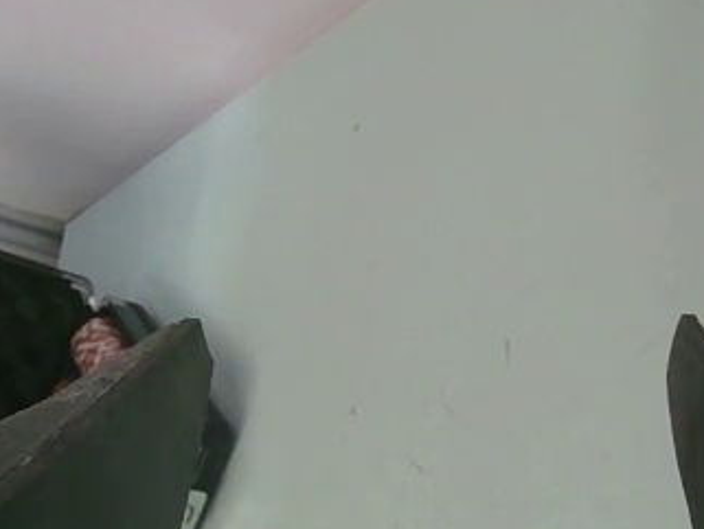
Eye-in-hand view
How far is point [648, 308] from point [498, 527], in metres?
0.100
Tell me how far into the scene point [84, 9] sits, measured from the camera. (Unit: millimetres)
621
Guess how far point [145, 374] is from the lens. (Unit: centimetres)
12.1
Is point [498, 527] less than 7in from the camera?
No
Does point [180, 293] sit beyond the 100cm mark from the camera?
No
